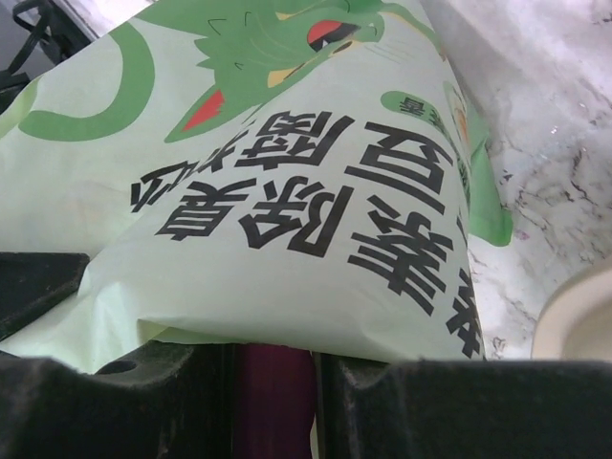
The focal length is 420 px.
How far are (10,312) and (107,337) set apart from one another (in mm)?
39

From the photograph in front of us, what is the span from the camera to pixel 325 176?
0.340ft

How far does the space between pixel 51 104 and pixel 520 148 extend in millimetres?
221

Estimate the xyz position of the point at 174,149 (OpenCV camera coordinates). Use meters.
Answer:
(-0.048, -0.029, 0.148)

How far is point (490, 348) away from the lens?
0.316 m

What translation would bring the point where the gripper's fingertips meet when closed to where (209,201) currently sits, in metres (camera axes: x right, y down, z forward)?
(-0.014, -0.027, -0.046)

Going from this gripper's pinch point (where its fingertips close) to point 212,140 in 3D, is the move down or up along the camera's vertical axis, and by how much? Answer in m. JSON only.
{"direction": "up", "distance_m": 0.052}

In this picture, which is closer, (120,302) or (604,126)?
(120,302)

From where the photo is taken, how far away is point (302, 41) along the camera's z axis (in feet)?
0.604

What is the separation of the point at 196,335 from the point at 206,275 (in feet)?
0.041

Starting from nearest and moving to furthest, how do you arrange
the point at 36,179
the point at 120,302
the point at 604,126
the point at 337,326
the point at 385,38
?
1. the point at 337,326
2. the point at 120,302
3. the point at 36,179
4. the point at 385,38
5. the point at 604,126

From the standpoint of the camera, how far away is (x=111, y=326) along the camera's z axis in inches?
3.98

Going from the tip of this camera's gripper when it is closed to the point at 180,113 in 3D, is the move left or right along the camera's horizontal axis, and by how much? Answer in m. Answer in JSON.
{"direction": "left", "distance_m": 0.038}

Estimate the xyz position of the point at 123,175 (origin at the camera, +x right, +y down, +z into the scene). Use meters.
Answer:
(-0.065, -0.019, 0.144)

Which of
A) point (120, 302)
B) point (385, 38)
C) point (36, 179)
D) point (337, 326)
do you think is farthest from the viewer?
point (385, 38)

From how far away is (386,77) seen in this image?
14.3 cm

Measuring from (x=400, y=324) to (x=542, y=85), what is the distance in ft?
0.572

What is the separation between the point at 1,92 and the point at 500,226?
15.08 inches

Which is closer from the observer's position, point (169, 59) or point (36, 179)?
point (36, 179)

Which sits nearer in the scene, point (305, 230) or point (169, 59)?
point (305, 230)

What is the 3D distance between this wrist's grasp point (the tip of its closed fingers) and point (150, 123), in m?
0.077

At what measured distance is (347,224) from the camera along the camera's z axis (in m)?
0.094

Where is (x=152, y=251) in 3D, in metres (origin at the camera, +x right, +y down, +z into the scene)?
(-0.037, 0.005, 0.098)

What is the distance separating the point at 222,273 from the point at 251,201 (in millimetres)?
21

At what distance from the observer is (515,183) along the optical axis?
234mm

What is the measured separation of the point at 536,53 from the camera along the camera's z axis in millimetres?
194

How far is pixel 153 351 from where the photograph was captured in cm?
8.2
